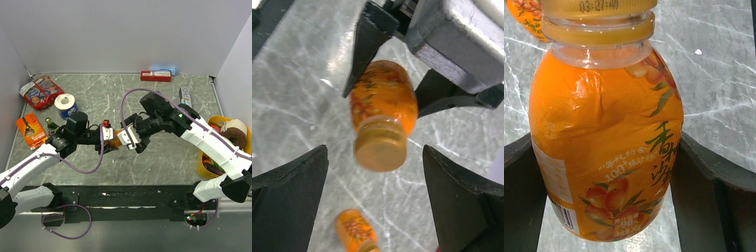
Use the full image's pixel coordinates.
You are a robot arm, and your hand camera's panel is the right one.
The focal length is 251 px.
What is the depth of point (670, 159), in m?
0.110
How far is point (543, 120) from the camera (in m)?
0.088
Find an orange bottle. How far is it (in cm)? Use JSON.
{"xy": [604, 137], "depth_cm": 8.9}
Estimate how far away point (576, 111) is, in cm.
8.3
